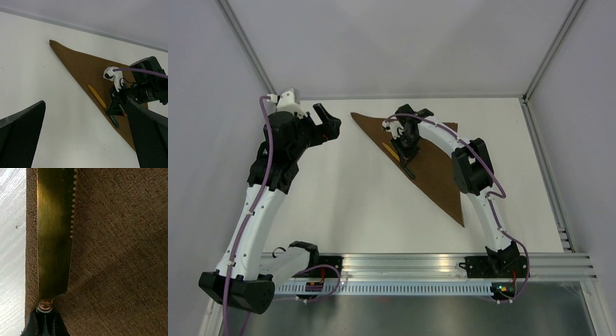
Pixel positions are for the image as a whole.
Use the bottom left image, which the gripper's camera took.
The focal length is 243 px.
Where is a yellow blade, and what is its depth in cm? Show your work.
Pixel: (56, 215)
Opposite edges: (37, 211), (73, 212)
Size in pixels = √((73 - 37)² + (212 - 211)²) = 36 px
Actual size ≈ 1.7 cm
Distance from the camera = focal length × actual size / size in pixels = 243 × 1.7 / 36 = 11.5 cm
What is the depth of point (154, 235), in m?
0.112
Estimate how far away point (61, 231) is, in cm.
11.5
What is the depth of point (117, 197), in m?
0.108
